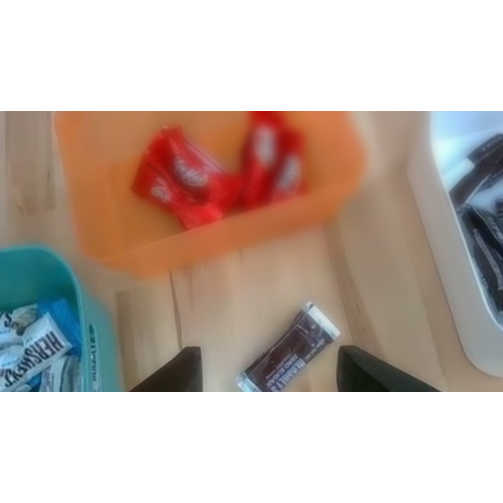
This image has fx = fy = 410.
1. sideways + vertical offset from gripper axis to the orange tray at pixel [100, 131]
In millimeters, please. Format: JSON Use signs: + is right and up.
{"right_mm": -117, "up_mm": 65}
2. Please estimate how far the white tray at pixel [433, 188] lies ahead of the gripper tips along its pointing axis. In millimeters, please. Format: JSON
{"value_mm": 171}
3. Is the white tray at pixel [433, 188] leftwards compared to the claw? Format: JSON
{"value": false}
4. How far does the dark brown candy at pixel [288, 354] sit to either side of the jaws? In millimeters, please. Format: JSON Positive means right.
{"right_mm": 20}
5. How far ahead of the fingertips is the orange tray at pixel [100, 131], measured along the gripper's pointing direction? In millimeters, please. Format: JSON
{"value_mm": 235}
